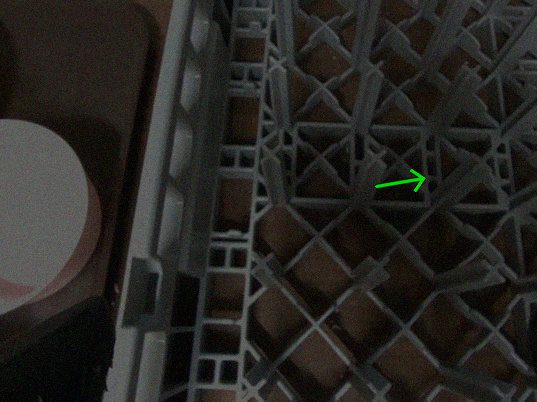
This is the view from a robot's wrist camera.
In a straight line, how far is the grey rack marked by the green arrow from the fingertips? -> 21.1 cm.
